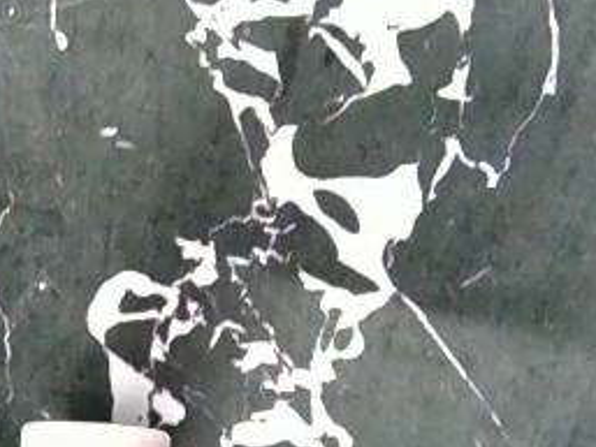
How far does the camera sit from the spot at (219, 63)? 17.0cm
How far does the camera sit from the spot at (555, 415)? 18.2cm
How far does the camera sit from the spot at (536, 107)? 16.0cm
